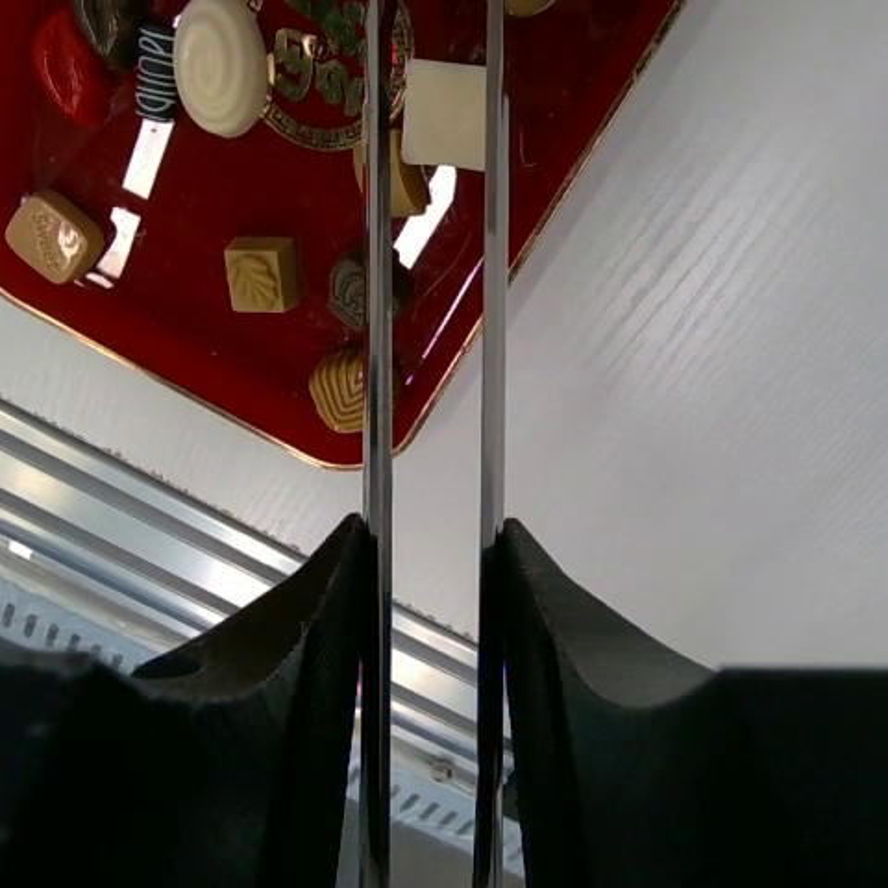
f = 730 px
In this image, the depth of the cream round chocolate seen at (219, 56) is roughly 207 mm.
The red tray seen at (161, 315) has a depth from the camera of 258 mm.
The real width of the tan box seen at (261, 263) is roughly 22 mm.
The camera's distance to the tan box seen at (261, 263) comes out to 230 mm.
